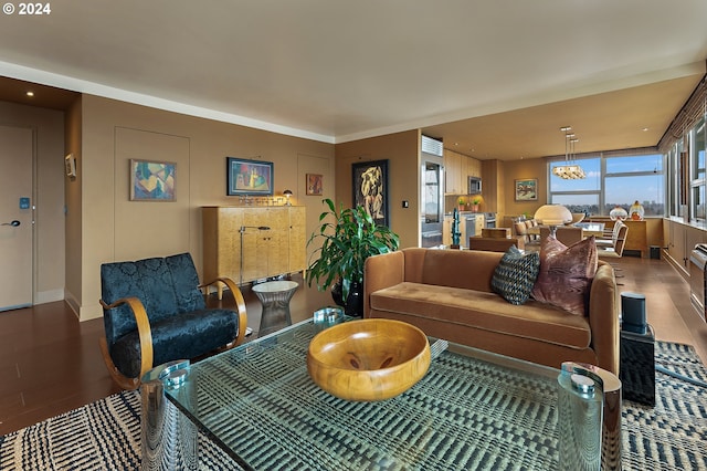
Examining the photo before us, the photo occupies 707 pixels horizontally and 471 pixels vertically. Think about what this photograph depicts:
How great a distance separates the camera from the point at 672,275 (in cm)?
523

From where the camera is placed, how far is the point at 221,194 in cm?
499

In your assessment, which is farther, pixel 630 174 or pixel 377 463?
pixel 630 174

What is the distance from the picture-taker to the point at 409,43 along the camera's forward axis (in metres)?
3.03

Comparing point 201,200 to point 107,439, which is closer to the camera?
point 107,439

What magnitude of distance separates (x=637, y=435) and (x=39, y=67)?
557cm

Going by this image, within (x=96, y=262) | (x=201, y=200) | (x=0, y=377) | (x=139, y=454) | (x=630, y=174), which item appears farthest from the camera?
(x=630, y=174)

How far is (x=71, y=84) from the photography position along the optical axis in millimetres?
3580

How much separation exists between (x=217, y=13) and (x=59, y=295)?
4265mm

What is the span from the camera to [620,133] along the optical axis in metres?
6.11

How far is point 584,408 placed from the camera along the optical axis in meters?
0.97

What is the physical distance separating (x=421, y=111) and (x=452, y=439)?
4892 millimetres

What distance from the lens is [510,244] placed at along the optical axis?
11.6ft

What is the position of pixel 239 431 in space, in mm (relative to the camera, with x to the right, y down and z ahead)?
(-388, 665, 1116)

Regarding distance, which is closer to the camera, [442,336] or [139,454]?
[139,454]

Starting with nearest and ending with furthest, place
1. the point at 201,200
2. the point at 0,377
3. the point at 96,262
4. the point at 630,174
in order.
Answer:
the point at 0,377, the point at 96,262, the point at 201,200, the point at 630,174

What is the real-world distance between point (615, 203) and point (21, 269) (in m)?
11.8

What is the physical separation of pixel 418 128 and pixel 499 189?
200 inches

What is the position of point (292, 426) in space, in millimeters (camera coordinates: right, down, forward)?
(-214, 666, 1151)

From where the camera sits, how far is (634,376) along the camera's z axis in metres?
1.90

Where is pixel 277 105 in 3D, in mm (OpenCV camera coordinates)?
(-1080, -1852, 4699)

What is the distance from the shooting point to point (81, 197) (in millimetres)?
3689

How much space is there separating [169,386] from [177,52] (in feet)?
10.2
